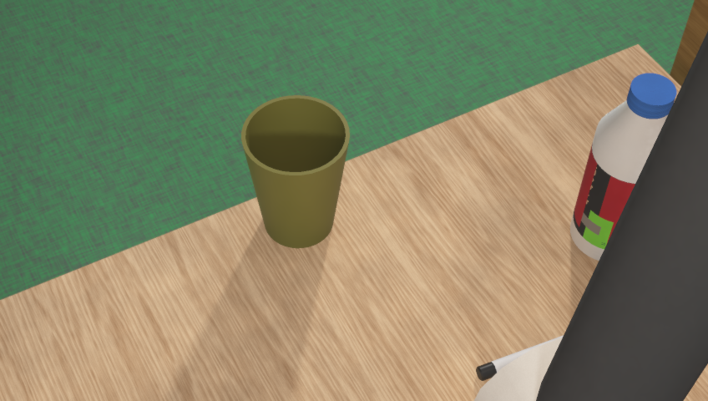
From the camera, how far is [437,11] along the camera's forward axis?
2.259m

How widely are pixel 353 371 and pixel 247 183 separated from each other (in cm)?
121.7

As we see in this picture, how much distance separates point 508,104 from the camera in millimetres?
934

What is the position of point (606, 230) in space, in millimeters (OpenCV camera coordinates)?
(184, 22, 805)

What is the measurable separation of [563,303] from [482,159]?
0.148 metres

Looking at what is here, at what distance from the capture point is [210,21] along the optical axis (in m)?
2.229

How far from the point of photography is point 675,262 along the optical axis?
1.526ft

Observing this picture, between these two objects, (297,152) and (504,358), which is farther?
(297,152)

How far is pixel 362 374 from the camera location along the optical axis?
0.768 metres

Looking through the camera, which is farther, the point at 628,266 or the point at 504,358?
the point at 504,358

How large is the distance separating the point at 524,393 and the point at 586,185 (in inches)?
9.01

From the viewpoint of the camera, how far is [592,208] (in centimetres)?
80.0

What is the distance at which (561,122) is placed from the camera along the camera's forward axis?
0.922 metres

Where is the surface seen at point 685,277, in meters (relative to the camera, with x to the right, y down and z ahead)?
(0.140, 0.033, 0.467)

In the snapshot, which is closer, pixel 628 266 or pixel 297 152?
pixel 628 266

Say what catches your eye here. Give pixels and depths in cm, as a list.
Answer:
- bottle (619, 159): 75.0 cm

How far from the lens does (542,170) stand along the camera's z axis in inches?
35.00

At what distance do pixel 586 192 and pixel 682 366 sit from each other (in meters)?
0.300
